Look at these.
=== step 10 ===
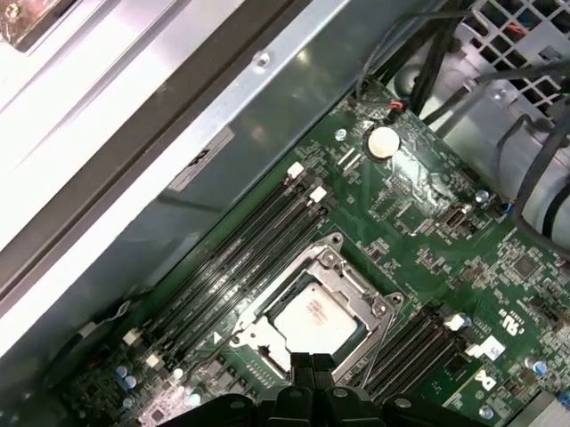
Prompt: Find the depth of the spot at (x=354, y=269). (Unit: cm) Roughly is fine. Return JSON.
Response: {"value_cm": 23}

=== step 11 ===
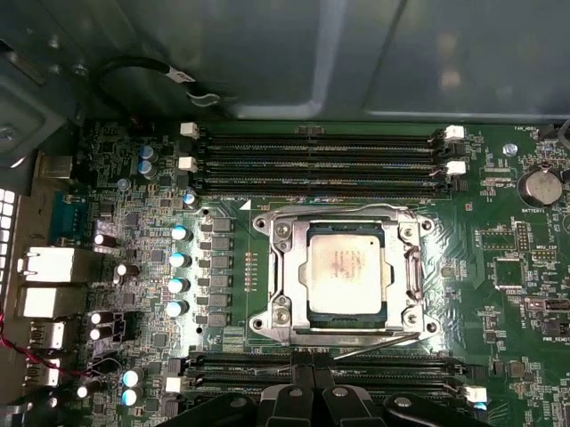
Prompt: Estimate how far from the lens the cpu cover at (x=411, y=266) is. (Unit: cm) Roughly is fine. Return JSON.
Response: {"value_cm": 19}

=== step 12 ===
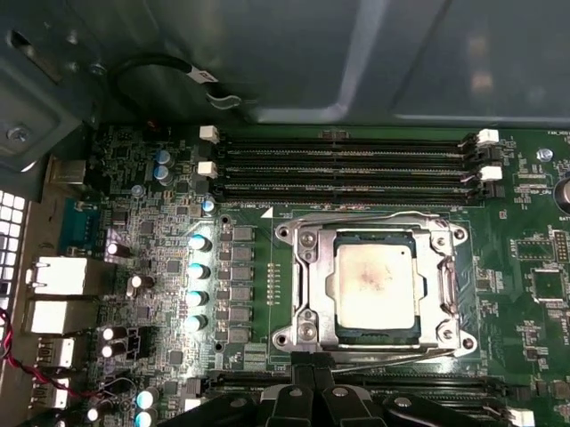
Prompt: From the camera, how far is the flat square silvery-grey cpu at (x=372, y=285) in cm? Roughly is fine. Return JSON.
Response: {"value_cm": 18}

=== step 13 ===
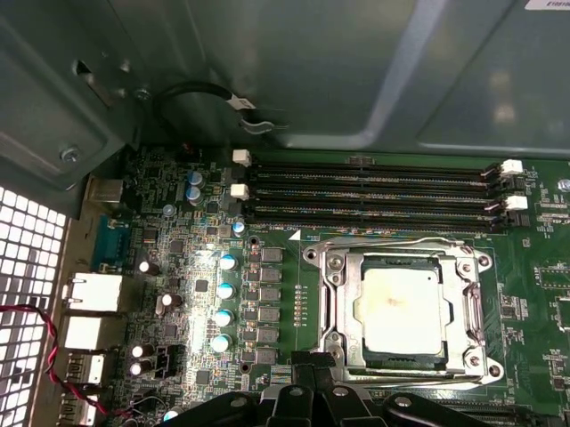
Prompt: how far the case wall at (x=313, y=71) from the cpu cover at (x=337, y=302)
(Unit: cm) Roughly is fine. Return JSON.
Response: {"value_cm": 11}

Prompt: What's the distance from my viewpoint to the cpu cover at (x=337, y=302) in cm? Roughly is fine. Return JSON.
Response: {"value_cm": 18}

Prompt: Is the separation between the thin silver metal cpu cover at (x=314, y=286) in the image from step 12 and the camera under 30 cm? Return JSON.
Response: {"value": true}

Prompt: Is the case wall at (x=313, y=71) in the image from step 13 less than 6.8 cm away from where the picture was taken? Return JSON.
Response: {"value": false}

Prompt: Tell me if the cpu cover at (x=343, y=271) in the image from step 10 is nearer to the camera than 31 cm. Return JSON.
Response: {"value": true}

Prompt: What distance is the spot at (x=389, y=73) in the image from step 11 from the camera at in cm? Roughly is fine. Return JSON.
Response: {"value_cm": 17}

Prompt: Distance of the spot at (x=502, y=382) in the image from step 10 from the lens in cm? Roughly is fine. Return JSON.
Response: {"value_cm": 23}

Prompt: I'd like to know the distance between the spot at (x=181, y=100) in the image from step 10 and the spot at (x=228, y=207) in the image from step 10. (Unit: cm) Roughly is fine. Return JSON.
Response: {"value_cm": 15}

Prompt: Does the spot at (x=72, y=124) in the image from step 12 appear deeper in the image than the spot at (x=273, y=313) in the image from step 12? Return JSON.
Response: {"value": false}

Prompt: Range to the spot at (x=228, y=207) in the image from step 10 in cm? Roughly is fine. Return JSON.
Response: {"value_cm": 23}

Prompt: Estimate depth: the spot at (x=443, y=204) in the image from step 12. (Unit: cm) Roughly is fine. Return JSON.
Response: {"value_cm": 19}

